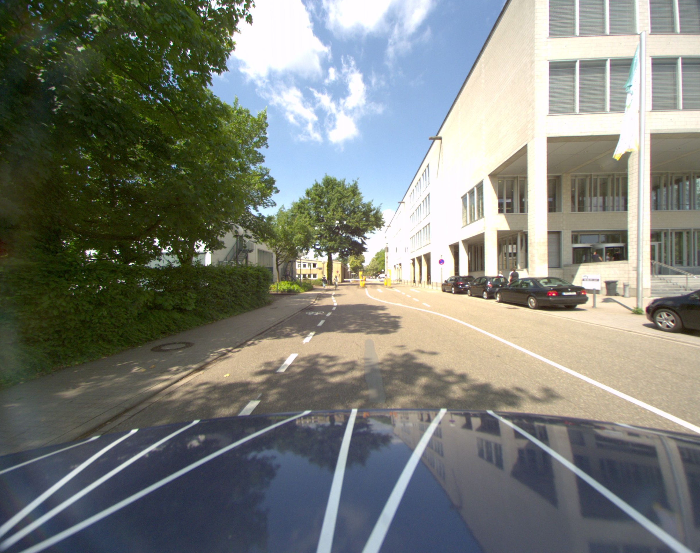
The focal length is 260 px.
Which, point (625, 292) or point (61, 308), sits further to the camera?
point (625, 292)

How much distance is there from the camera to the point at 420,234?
4342 cm

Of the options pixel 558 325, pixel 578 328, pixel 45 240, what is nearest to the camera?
pixel 45 240

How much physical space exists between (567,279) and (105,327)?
25148mm

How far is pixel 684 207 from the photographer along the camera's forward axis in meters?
19.4

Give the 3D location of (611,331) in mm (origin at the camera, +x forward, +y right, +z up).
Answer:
(7545, 7653, -1608)

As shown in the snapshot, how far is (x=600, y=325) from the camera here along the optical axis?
8.31 metres

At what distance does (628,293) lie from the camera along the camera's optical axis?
1435 cm

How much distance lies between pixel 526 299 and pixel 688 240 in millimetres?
19149

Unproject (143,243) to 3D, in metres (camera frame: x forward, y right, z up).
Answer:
(7.31, -5.62, 0.90)

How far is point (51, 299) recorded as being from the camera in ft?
14.5

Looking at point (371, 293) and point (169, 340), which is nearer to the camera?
point (169, 340)

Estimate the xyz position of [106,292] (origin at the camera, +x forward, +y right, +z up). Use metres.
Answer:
(5.34, -4.83, -0.31)

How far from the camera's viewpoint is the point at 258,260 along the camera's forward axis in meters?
32.1

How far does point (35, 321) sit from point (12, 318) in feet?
0.75

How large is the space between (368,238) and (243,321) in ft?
118

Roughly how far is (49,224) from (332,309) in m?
9.76

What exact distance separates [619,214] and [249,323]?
1035 inches

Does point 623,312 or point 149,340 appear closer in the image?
point 149,340

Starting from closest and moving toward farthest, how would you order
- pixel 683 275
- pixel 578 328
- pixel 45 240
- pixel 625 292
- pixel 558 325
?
1. pixel 45 240
2. pixel 578 328
3. pixel 558 325
4. pixel 625 292
5. pixel 683 275

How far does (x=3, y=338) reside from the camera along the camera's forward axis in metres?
3.88

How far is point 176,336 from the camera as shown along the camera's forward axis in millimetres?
7286

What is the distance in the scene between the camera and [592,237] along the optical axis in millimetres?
24644
